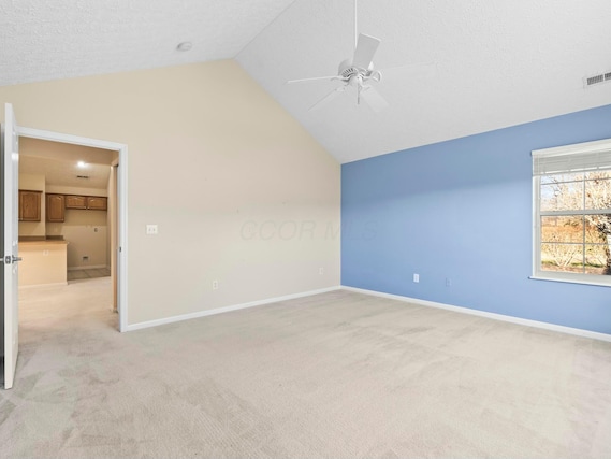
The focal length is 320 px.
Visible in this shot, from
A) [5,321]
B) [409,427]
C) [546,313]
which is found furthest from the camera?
[546,313]

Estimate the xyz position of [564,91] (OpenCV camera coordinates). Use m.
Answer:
(2.72, -1.44, 3.30)

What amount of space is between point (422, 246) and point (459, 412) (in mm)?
3137

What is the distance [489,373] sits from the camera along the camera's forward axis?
2527 mm

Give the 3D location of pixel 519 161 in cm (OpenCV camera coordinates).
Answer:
(264, -83, 388)

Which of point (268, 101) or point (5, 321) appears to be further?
point (268, 101)

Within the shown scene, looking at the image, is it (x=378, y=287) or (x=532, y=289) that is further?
(x=378, y=287)

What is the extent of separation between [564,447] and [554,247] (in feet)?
9.24

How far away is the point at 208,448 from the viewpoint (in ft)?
5.46

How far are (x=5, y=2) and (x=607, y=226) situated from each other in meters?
5.51

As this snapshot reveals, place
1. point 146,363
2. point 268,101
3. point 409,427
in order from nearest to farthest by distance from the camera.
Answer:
point 409,427 → point 146,363 → point 268,101

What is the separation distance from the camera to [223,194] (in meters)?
4.44

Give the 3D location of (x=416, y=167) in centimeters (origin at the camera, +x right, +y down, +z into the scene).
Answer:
(174, -98, 495)

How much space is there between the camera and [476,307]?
428cm

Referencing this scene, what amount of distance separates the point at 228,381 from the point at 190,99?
11.2 ft

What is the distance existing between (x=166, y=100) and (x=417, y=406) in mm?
4098

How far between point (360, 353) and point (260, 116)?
366cm

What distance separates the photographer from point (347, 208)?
6025 mm

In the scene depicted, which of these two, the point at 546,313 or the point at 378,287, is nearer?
the point at 546,313

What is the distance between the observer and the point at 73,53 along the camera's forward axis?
2.76m

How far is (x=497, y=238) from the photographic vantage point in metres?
4.08

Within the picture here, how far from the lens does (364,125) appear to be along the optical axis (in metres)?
4.85

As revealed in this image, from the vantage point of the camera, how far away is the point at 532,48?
9.81 feet
